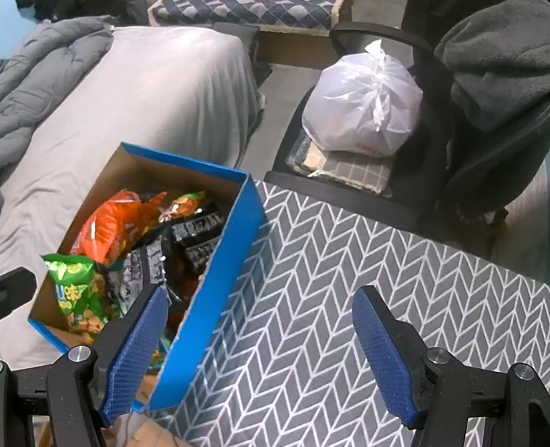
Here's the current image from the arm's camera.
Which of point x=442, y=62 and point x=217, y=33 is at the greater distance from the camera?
The farther one is point x=217, y=33.
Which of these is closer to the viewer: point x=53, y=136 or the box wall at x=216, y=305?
Going with the box wall at x=216, y=305.
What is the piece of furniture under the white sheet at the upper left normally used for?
sleeping or resting
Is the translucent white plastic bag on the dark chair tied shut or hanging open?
The bag is tied shut at the top.
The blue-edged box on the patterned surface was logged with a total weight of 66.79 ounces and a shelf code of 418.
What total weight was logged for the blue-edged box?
66.79 ounces
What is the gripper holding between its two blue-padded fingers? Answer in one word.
Nothing
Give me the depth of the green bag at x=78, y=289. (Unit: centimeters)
33.0 cm from the camera.
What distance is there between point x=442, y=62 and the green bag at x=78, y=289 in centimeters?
Around 69.7 cm.
